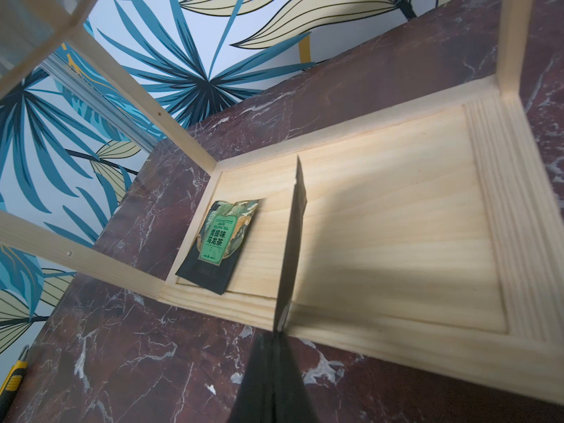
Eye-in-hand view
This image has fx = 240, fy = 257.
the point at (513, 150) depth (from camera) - 0.15 m.
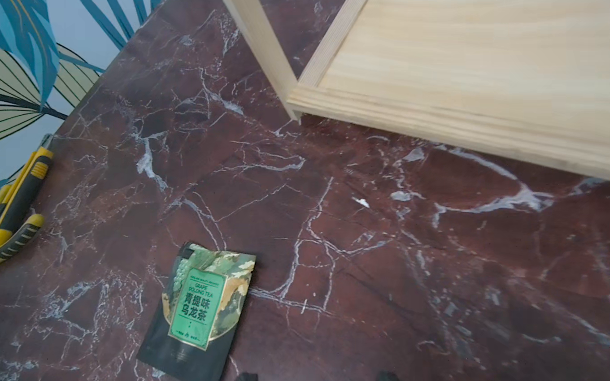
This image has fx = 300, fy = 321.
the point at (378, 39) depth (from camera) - 0.26 m.
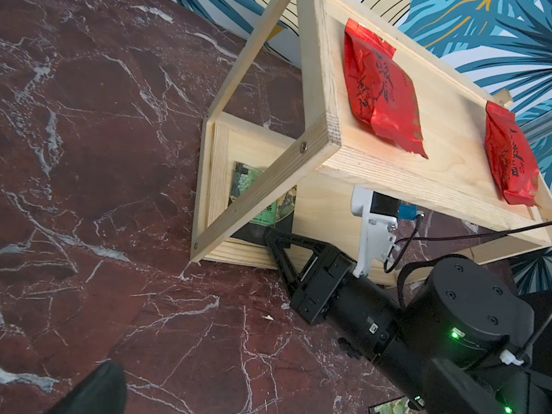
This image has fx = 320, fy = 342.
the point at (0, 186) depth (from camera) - 0.27 m.
